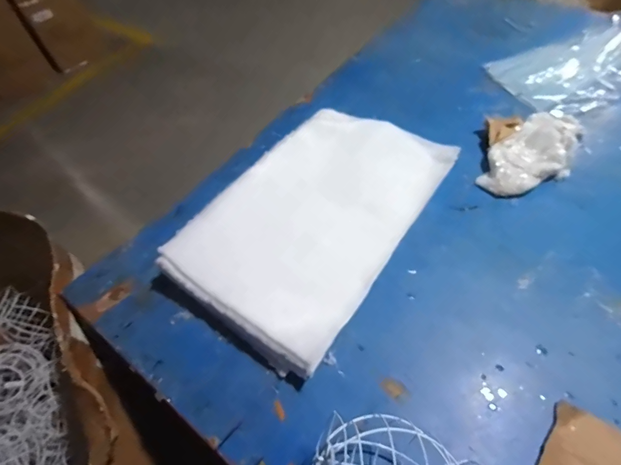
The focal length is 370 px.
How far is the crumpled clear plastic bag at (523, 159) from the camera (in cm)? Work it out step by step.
Edge pixels: (485, 190), (577, 120)
Real span ≈ 19.5 cm
Span in the image = √((577 - 485)² + (190 - 120)²) = 116 px
Distance from the camera = focal length · real span / span in the image = 370 · 19.5 / 116 = 62.2 cm
